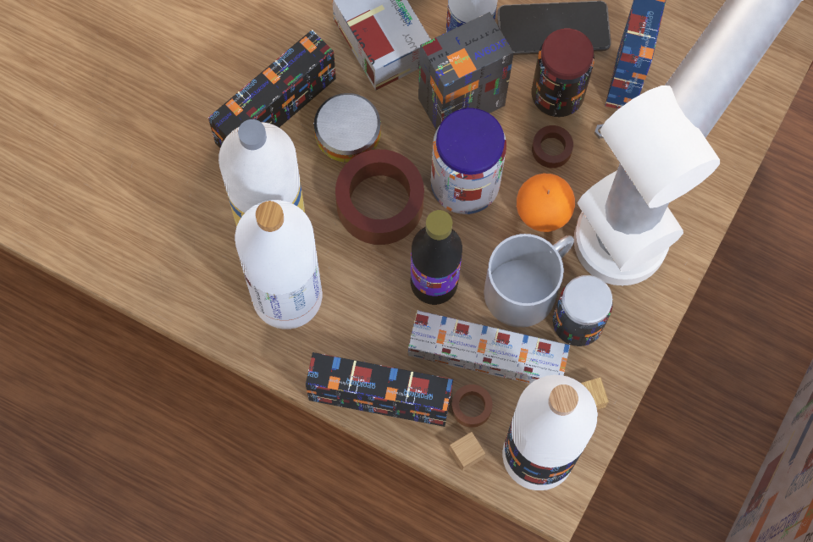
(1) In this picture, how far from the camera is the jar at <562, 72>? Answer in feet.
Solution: 6.6
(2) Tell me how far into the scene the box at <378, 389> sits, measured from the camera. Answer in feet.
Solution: 6.4
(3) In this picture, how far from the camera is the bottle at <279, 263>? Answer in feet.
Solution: 6.0
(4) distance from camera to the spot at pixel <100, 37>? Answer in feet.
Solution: 7.1
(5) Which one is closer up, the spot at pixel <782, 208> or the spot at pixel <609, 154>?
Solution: spot at pixel <609, 154>
